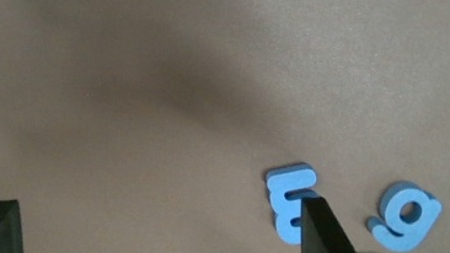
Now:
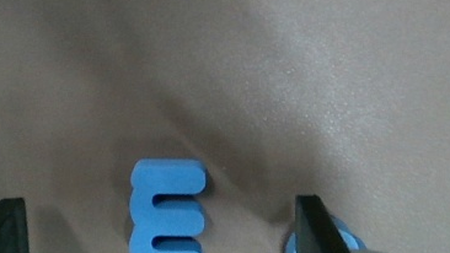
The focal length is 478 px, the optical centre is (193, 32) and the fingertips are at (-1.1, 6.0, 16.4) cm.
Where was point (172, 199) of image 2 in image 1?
[297, 192]
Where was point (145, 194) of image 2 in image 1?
[279, 193]
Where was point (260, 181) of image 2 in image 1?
[348, 166]
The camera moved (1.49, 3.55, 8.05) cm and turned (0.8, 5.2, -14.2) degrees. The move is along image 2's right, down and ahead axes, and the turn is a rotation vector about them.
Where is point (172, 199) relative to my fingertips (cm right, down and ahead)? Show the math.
Same point in image 1: (297, 192)
Lens distortion: small
With the camera's turn undone = (297, 192) rotated by (-0.8, -5.2, 14.2) degrees = (210, 213)
Shift in x = 210 - 172 = 38 px
Pixels from centre = 210 - 193 = 17 px
Depth = (focal length × move right - pixels from centre × move ahead) / shift = (478 × 1.49 - 17 × 8.05) / 38 = (712.22 - 136.85) / 38 = 575.37 / 38 = 15.1 cm
Right of the camera = (x - centre x) × depth / focal length = (172 - 193) × 15.1 / 478 = -0.7 cm
Down from the camera = (y - centre y) × depth / focal length = (199 - 32) × 15.1 / 478 = 5.3 cm
From the fingertips = (right, down, depth) - fingertips = (-0.7, 5.3, 15.1) - (-1.1, 6.0, 16.4) = (0.4, -0.7, -1.3) cm
Between the fingers? yes
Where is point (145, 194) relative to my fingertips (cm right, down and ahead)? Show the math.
Same point in image 1: (279, 193)
Lens distortion: small
With the camera's turn undone = (279, 193) rotated by (-0.8, -5.2, 14.2) degrees = (193, 210)
Shift in x = 193 - 145 = 48 px
Pixels from centre = 193 - 193 = 0 px
Depth = (focal length × move right - pixels from centre × move ahead) / shift = (478 × 1.49 - 0 × 8.05) / 48 = (712.22 - 0) / 48 = 712.22 / 48 = 14.8 cm
Right of the camera = (x - centre x) × depth / focal length = (145 - 193) × 14.8 / 478 = -1.5 cm
Down from the camera = (y - centre y) × depth / focal length = (194 - 32) × 14.8 / 478 = 5.0 cm
From the fingertips = (right, down, depth) - fingertips = (-1.5, 5.0, 14.8) - (-1.1, 6.0, 16.4) = (-0.4, -1.0, -1.6) cm
Between the fingers? maybe
